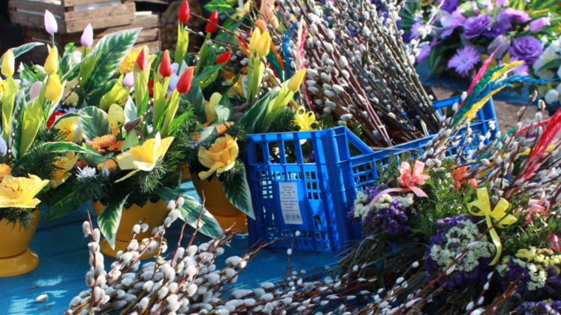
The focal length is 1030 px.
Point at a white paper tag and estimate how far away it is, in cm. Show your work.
Location: (290, 203)
Edges: (286, 181), (293, 224)
Size in pixels = √((293 - 286)² + (224 - 181)²) = 44 px
Real size ≈ 8.0 cm
Depth = focal length · real size / size in pixels = 1030 · 8.0 / 44 = 187.3 cm
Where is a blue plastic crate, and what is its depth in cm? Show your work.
Location: (321, 183)
Edges: (250, 219), (493, 107)
Size in pixels = √((493 - 250)² + (219 - 107)²) = 268 px
Real size ≈ 49.8 cm
Depth = focal length · real size / size in pixels = 1030 · 49.8 / 268 = 191.4 cm
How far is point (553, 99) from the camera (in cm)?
257.9
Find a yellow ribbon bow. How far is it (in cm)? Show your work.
Location: (492, 215)
Edges: (482, 187), (501, 256)
Size in pixels = √((501 - 482)² + (256 - 187)²) = 72 px
Real size ≈ 11.4 cm
Depth = focal length · real size / size in pixels = 1030 · 11.4 / 72 = 163.1 cm
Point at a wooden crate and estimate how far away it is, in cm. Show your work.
Location: (98, 34)
Edges: (25, 42), (159, 29)
Size in pixels = √((159 - 25)² + (42 - 29)²) = 135 px
Real size ≈ 60.5 cm
Depth = focal length · real size / size in pixels = 1030 · 60.5 / 135 = 461.6 cm
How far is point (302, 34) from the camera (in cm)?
202.6
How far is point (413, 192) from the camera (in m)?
1.763
